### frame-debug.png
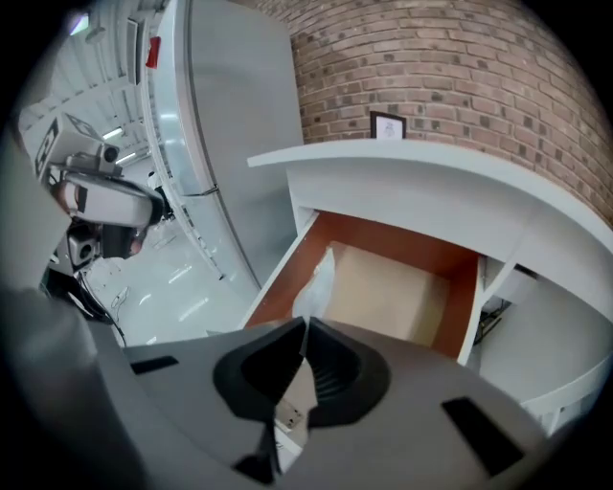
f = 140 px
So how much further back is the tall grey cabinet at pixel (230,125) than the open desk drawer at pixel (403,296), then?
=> ~12.4 cm
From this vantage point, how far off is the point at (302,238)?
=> ~26.6 cm
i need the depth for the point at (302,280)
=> ~30.5 cm
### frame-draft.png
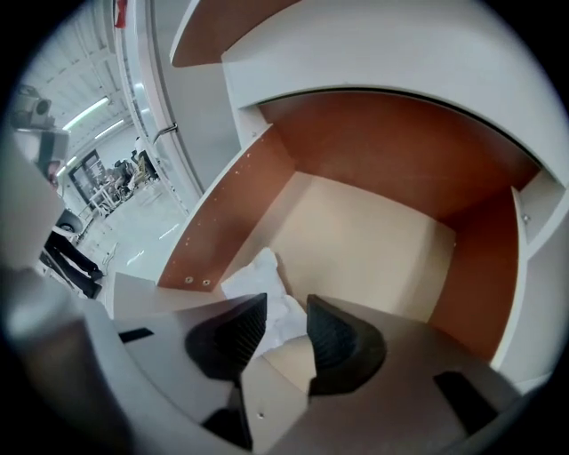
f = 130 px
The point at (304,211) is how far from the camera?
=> ~20.3 cm
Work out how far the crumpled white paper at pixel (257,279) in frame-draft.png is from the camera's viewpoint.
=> ~17.7 cm
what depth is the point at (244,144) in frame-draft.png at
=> ~16.4 cm
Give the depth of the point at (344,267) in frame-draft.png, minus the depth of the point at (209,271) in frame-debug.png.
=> -102.2 cm
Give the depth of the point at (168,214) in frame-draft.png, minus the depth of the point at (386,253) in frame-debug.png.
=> 104.4 cm
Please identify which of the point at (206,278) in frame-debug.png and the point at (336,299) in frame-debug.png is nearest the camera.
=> the point at (336,299) in frame-debug.png
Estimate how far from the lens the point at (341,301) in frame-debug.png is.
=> ~27.5 cm
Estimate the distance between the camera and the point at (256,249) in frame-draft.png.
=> ~20.9 cm
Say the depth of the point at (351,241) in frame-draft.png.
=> ~16.2 cm
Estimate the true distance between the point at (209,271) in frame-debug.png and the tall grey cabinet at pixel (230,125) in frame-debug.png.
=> ~121.9 cm
